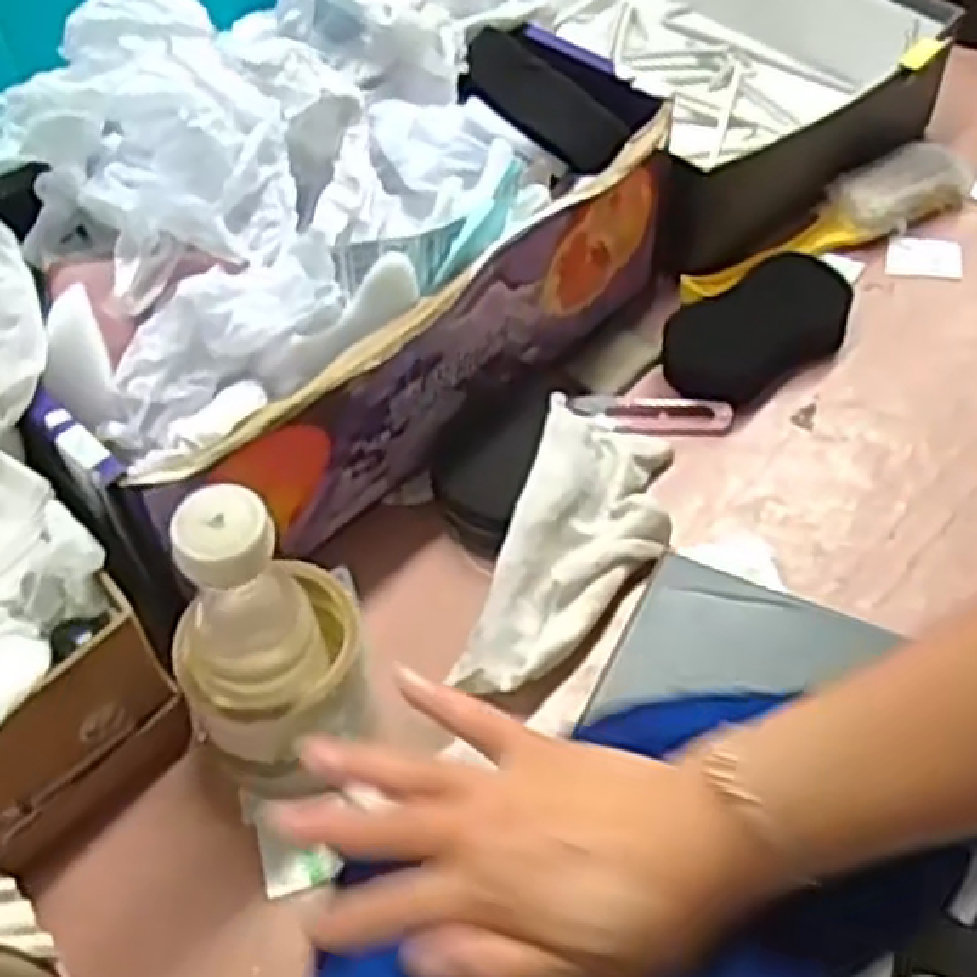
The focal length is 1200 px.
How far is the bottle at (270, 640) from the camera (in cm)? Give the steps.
Edge pixels: (242, 485), (278, 799)
True span across the line of sight ≈ 14.5 cm
Apparent span = sqrt((278 - 242)^2 + (799 - 485)^2) = 316 px
Distance = focal length * true span / apparent span = 1200 * 14.5 / 316 = 55.1 cm
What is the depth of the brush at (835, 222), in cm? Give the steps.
Edge pixels: (679, 292), (963, 162)
True span across the line of sight ≈ 21.0 cm
Apparent span = sqrt((963 - 679)^2 + (292 - 162)^2) = 312 px
Distance = focal length * true span / apparent span = 1200 * 21.0 / 312 = 80.8 cm
